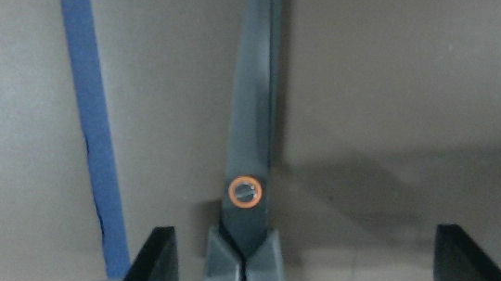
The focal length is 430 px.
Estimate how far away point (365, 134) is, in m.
0.139
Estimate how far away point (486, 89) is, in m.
0.133
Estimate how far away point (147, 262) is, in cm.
11.7
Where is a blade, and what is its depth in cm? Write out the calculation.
Position in the image: (253, 98)
Opposite edges: (234, 87), (275, 90)
Size in the image = √((275 − 234)² + (90 − 87)²) = 41 px
True size ≈ 1.3 cm
Depth = focal length × true size ÷ size in the image = 430 × 1.3 ÷ 41 = 13.6 cm
